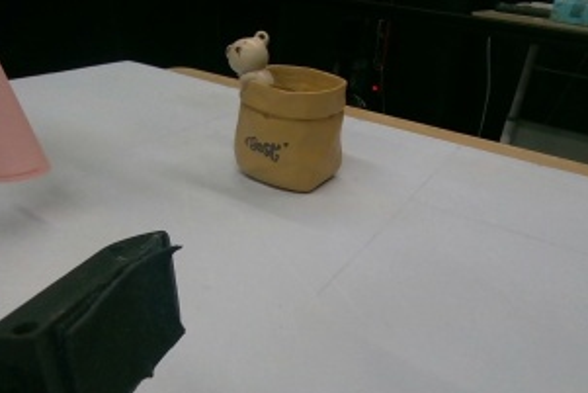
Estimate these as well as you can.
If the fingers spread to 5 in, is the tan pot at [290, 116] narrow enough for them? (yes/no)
yes

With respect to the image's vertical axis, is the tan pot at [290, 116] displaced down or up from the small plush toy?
down

